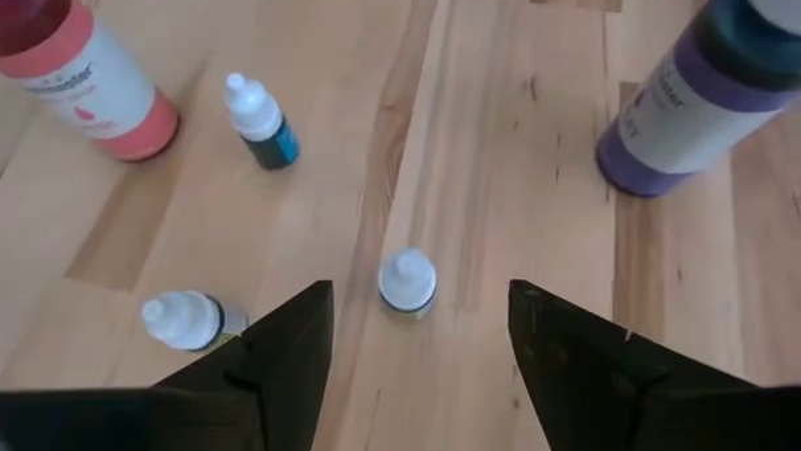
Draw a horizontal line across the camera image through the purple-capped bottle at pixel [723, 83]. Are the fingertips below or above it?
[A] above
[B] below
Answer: [B] below
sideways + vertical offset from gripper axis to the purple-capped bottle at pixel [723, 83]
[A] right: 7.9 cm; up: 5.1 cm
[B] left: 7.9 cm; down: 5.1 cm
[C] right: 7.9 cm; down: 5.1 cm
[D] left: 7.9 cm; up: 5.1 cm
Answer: [A] right: 7.9 cm; up: 5.1 cm
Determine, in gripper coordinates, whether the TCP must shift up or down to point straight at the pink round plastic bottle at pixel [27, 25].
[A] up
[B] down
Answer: [A] up
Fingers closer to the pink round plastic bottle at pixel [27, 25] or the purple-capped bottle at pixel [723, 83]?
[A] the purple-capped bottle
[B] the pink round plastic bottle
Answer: [A] the purple-capped bottle
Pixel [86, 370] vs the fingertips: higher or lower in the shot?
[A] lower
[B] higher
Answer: [A] lower
